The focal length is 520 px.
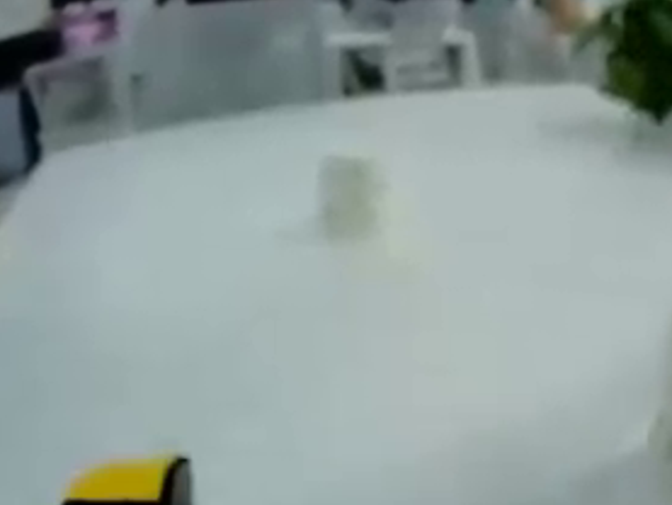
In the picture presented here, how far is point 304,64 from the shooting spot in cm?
114.1

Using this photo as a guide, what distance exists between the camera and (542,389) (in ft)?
0.964

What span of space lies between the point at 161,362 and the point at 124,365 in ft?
0.098

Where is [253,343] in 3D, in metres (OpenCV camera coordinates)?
(-0.061, 0.065, 0.369)

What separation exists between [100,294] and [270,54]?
0.825 m

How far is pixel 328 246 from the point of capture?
1.637 feet

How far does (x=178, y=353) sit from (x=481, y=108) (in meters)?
0.885

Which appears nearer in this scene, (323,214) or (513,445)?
(513,445)

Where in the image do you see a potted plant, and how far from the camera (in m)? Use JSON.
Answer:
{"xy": [661, 47], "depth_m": 0.623}

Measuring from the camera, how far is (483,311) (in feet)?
1.235

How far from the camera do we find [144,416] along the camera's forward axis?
12.12 inches

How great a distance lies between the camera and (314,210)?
1.914 feet

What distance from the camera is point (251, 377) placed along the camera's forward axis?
33.7cm

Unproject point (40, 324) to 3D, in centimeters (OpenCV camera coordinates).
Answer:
(-27.4, 6.3, 41.1)

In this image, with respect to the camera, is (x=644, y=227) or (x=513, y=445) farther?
(x=644, y=227)

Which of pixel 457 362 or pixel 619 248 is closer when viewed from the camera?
pixel 457 362

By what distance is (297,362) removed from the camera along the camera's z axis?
34.6 cm

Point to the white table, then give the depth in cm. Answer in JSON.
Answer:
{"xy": [372, 443], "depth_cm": 27.6}

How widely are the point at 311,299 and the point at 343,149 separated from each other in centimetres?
42.6
